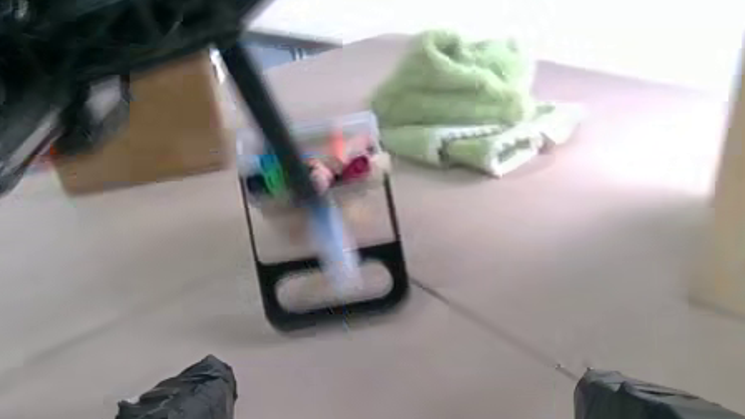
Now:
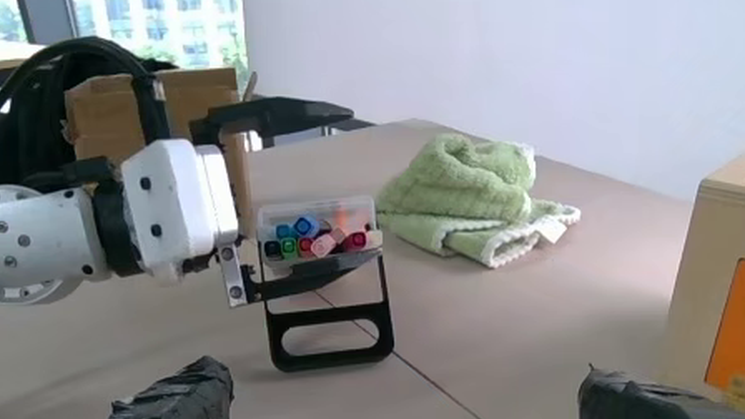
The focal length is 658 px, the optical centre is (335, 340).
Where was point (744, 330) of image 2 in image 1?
out of view
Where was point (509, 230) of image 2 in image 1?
[511, 133]
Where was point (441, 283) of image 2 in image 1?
[441, 197]
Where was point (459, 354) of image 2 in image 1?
[471, 270]
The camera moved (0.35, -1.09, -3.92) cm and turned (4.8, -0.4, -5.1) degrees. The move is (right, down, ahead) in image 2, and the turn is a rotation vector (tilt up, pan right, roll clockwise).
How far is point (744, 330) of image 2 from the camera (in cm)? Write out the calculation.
Match in image 1: out of view, so can't triangulate
Depth ≈ 29.8 cm
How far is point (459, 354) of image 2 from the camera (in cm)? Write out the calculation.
Match in image 1: (471, 270)
Lens distortion: small
Corrected for the turn = (471, 270) rotated by (-4.8, 0.4, 5.1) degrees = (478, 338)
Shift in x = 478 − 459 = 19 px
Pixels from centre = 478 − 335 = 143 px
Depth = (focal length × move right − pixels from centre × move ahead) ÷ shift = (658 × 0.35 − 143 × (-3.92)) ÷ 19 = (230.3 − (-560.56)) ÷ 19 = 790.86 ÷ 19 = 41.6 cm
